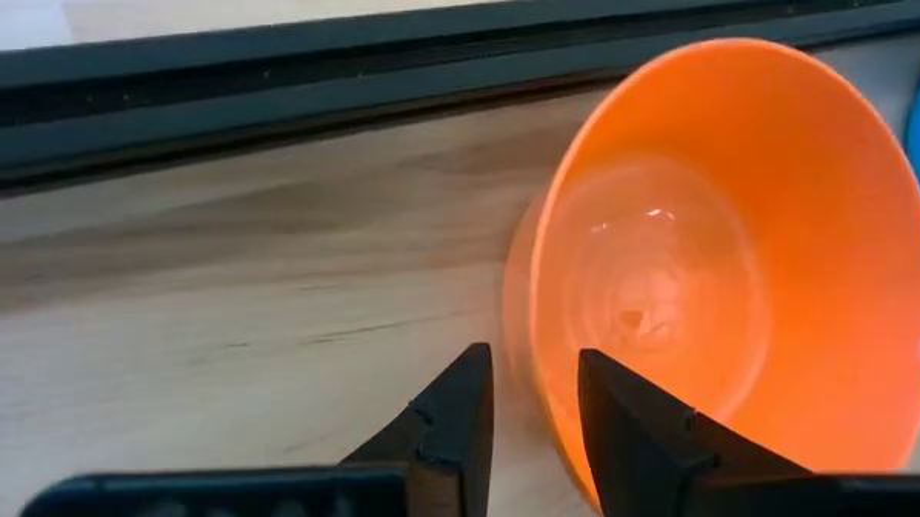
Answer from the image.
[request] whats the distance to the orange bowl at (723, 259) from the gripper fingers
[cm]
[reply] 8.3
